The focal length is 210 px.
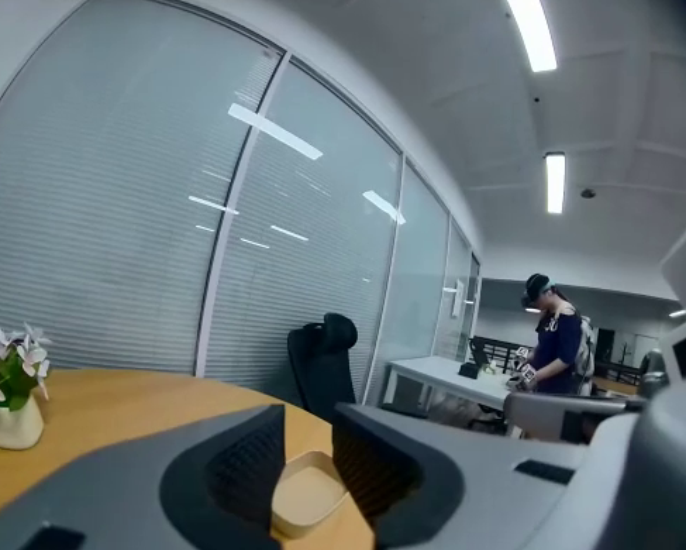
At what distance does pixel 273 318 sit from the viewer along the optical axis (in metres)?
0.881

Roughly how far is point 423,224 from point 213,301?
176.2 centimetres

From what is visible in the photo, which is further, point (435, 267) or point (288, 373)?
point (435, 267)

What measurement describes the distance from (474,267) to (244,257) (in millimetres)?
3826

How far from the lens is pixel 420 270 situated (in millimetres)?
1851

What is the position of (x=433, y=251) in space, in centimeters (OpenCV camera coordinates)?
(87.2, -23.5, 204.4)

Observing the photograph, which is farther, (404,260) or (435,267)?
(435,267)

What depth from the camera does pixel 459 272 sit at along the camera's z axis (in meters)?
2.767

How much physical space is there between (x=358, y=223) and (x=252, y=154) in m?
0.677

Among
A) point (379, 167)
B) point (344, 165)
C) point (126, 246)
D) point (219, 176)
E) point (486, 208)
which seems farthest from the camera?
point (486, 208)

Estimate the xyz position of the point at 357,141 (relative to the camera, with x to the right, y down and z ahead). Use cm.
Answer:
(10.4, -82.3, 124.5)

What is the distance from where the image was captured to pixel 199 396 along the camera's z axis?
0.446 m

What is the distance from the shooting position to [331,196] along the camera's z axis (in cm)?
110.1

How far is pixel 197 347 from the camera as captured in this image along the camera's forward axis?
637 mm

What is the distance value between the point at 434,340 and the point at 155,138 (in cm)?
267.0

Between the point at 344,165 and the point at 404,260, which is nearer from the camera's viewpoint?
the point at 344,165

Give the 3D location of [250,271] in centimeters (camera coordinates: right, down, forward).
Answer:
(-37.0, -2.0, 80.3)

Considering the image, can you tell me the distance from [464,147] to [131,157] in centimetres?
356.5

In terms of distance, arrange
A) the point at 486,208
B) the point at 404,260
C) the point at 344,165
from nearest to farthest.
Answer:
the point at 344,165, the point at 404,260, the point at 486,208

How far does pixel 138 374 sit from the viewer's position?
425 millimetres

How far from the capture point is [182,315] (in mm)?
614

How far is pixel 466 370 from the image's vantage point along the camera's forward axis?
4.661 feet

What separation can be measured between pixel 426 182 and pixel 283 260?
1.645 m
